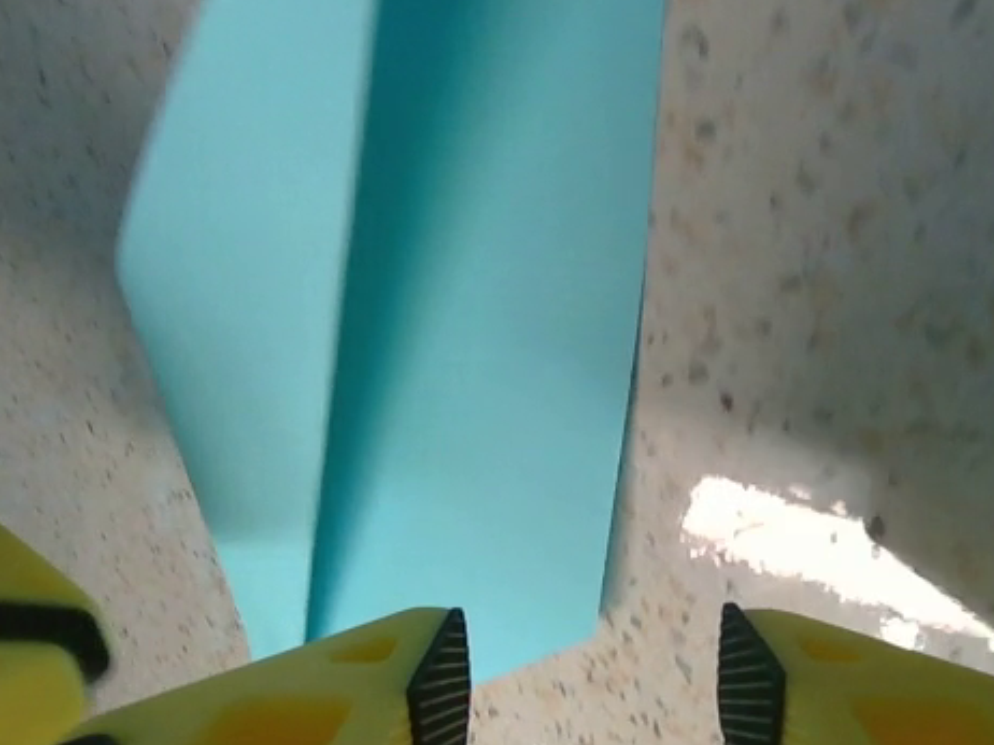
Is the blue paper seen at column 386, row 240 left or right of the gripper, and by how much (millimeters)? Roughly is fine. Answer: left by 36
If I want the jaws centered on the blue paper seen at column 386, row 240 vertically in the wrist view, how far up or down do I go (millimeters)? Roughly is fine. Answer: up by 22
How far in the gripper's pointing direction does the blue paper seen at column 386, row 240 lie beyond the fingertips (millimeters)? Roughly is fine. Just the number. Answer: 73
